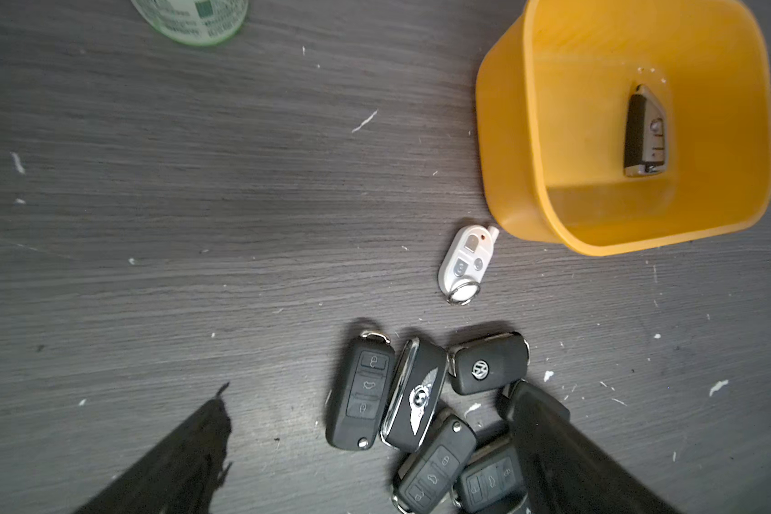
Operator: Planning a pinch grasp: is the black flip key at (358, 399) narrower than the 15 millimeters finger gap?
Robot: No.
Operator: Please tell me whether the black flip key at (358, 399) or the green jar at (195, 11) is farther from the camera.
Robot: The black flip key.
